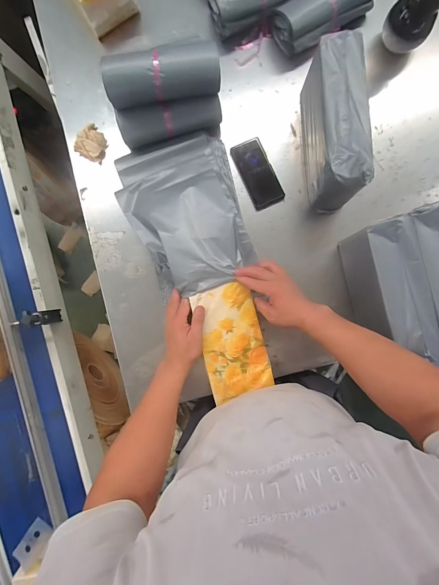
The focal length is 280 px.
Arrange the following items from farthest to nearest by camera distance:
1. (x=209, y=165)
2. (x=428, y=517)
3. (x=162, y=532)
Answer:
(x=209, y=165)
(x=162, y=532)
(x=428, y=517)

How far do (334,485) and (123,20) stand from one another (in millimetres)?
1019

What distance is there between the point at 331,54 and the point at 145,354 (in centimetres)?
75.5

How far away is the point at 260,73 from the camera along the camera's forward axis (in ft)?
2.31

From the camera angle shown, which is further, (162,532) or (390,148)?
(390,148)

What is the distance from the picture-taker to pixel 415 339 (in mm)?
508

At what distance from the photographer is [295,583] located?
17.0 centimetres

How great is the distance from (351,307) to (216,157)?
483 mm

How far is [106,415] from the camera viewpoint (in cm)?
109.9

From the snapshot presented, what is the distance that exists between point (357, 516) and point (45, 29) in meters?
1.13

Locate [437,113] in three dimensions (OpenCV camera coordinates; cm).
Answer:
(54.4, -44.6, 69.2)

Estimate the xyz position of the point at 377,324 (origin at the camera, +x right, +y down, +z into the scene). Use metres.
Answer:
(0.324, 0.067, 0.562)

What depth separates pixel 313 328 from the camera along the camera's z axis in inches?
19.62

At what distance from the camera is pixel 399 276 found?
51.9cm

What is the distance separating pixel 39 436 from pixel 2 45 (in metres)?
1.25

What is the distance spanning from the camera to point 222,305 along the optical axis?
1.867ft

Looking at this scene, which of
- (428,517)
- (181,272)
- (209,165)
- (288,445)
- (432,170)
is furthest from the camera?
(432,170)

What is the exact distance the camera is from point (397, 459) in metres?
0.24

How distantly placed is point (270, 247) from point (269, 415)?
0.42m

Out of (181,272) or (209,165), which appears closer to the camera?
(181,272)

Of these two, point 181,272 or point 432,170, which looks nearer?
point 181,272

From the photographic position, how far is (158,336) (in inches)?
26.18

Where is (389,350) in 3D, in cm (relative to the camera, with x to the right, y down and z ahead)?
(25.0, 8.5, 40.4)
